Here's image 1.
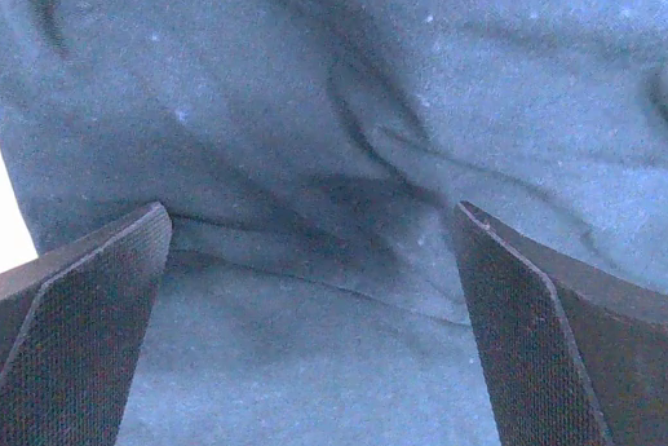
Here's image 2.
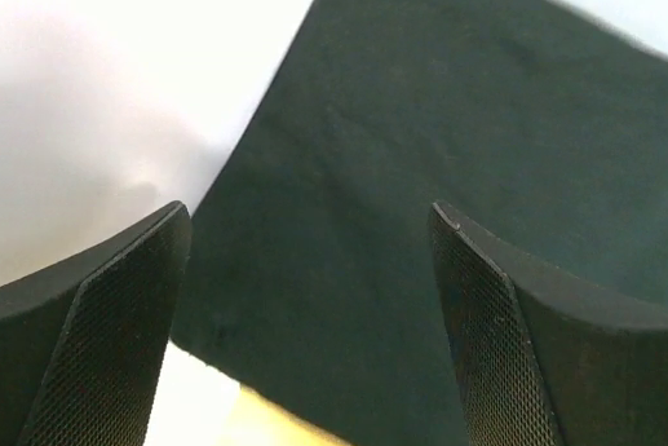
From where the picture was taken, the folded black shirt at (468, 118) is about 0.261 m away.
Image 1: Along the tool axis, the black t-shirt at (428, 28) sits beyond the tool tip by 0.032 m.
